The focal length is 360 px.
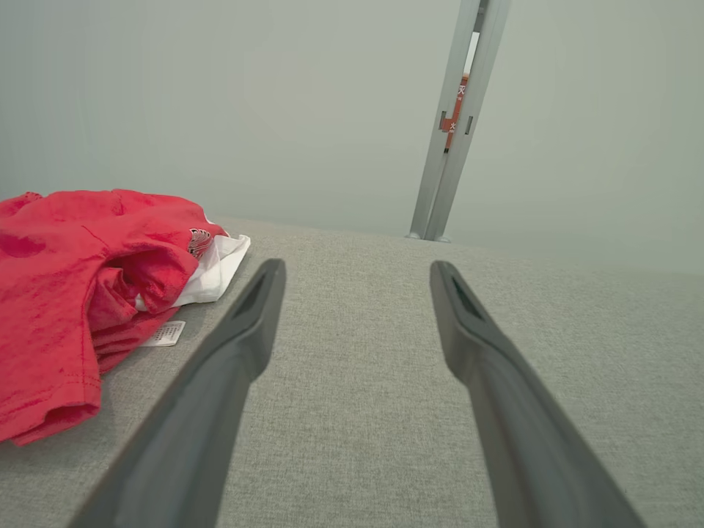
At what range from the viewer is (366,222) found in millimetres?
782

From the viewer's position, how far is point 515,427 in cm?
6.3

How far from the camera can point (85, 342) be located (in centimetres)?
19.6

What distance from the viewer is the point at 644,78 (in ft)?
2.059

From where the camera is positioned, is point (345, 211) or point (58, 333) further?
point (345, 211)

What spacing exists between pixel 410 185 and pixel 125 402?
63.2cm

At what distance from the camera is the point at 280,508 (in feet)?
0.621

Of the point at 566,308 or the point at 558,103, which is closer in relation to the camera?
the point at 566,308

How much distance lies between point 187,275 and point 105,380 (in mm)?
87

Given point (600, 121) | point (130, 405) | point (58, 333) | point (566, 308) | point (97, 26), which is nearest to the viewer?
point (58, 333)

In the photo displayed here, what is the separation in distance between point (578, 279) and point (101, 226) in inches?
19.58

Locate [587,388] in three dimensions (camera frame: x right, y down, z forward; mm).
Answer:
(184, 97, 280)

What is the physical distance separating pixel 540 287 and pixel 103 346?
16.44 inches

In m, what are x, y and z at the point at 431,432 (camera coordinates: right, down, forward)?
(0.052, 0.109, 0.234)

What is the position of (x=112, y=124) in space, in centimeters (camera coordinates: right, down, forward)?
(-47.1, -27.5, 67.1)

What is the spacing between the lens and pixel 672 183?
0.728 m

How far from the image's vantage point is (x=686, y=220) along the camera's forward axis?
76.9 centimetres

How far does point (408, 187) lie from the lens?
740 millimetres

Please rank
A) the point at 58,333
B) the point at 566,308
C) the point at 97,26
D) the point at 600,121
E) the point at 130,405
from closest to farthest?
the point at 58,333 → the point at 130,405 → the point at 566,308 → the point at 97,26 → the point at 600,121

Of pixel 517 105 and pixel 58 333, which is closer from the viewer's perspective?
pixel 58 333

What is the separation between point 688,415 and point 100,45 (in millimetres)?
934

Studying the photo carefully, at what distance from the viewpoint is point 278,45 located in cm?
60.6

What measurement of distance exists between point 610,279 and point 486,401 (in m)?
0.491
